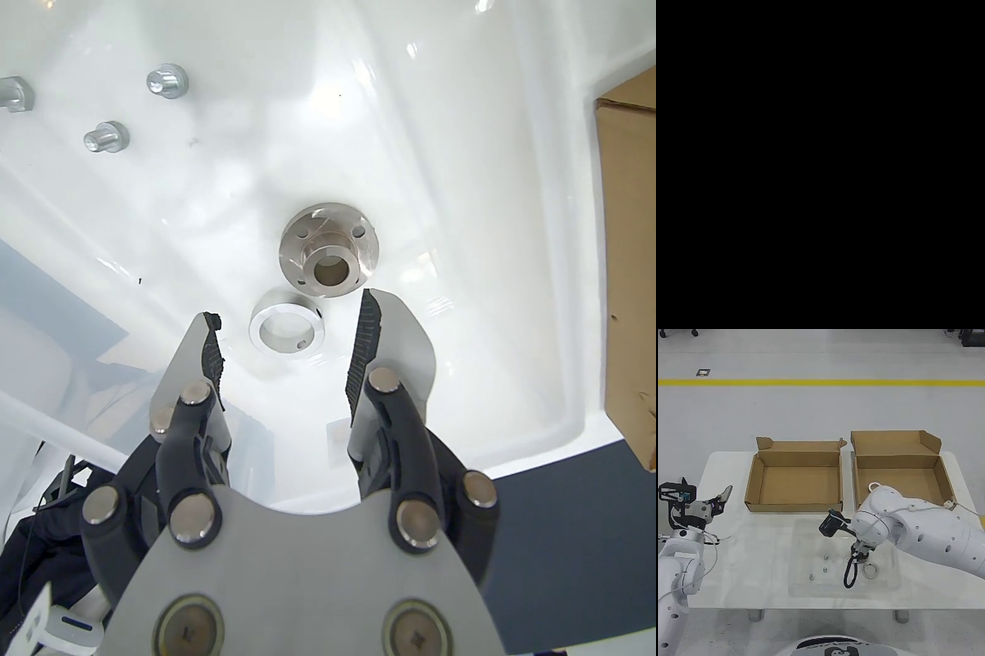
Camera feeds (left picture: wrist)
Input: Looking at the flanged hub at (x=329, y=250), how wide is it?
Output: ~5.5 cm
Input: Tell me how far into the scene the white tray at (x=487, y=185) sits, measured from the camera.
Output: ~14.9 cm
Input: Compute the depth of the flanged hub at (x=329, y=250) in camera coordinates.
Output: ~15.0 cm
